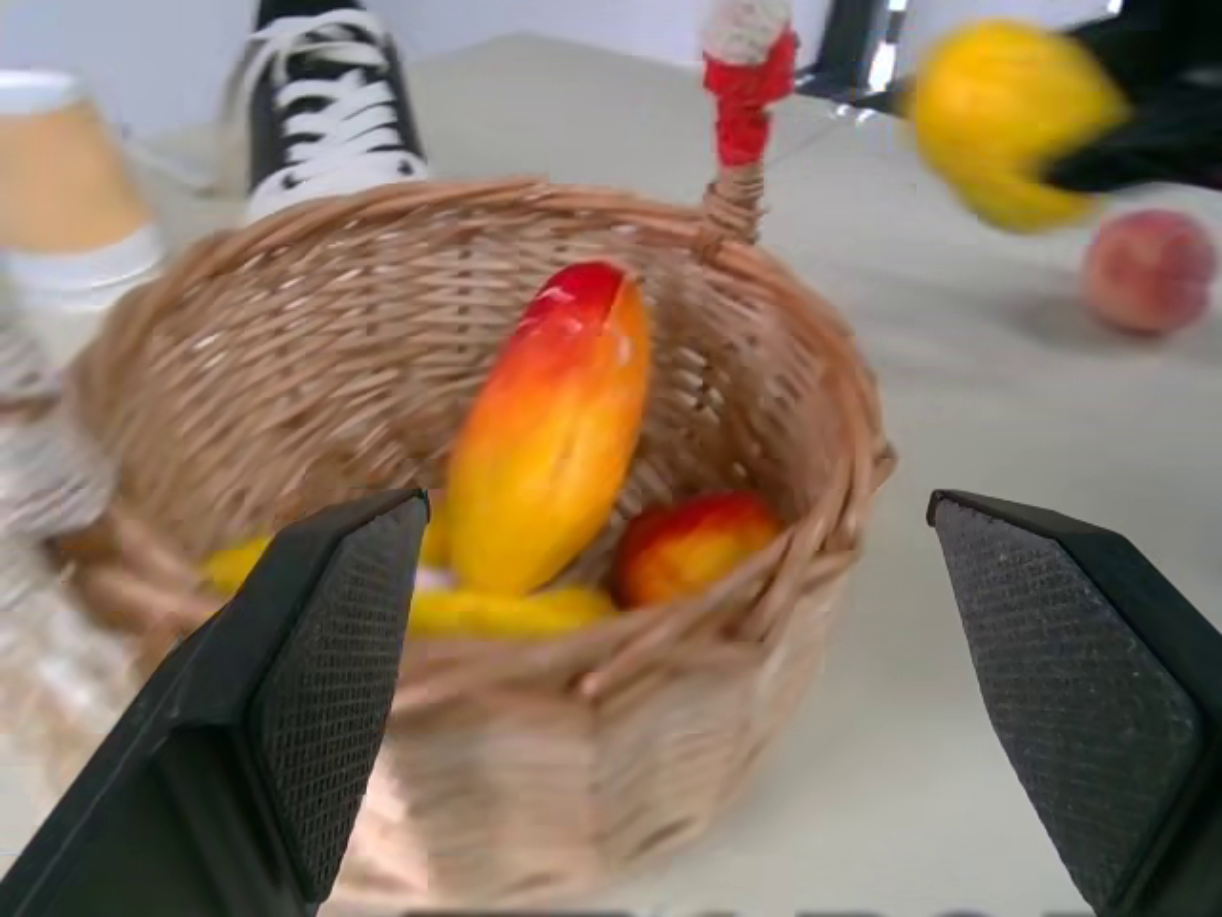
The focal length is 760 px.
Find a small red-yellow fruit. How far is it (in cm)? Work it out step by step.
Location: (694, 543)
Opposite edges: (615, 572), (779, 520)
Span in pixels = √((779 − 615)² + (572 − 520)²) = 172 px
Physical span ≈ 4.8 cm
Depth = focal length × physical span / span in pixels = 760 × 4.8 / 172 = 21.2 cm
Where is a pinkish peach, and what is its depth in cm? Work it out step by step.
Location: (1144, 270)
Opposite edges: (1149, 209), (1149, 335)
Span in pixels = 335 − 209 = 126 px
Physical span ≈ 6.5 cm
Depth = focal length × physical span / span in pixels = 760 × 6.5 / 126 = 39.2 cm
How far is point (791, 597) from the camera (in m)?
0.138
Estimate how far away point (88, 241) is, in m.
0.368
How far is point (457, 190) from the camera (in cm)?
24.6
